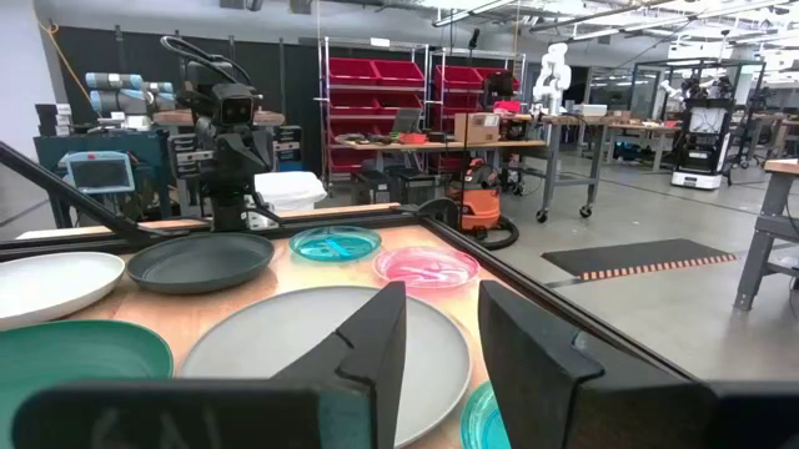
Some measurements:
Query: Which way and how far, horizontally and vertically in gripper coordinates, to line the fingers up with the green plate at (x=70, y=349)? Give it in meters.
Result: You'd move 0.320m left and 0.181m down.
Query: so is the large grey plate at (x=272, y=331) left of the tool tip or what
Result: yes
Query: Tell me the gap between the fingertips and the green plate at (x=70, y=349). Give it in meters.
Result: 0.425m, roughly.
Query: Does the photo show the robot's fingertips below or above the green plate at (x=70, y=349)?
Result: In the photo, the robot's fingertips are above the green plate at (x=70, y=349).
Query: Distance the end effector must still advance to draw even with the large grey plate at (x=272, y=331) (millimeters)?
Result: 259mm more.
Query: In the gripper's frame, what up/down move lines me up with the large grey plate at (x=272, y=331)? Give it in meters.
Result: It's 0.192m down.
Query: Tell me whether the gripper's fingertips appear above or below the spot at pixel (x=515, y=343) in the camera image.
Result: In the camera image, the gripper's fingertips are above the spot at pixel (x=515, y=343).
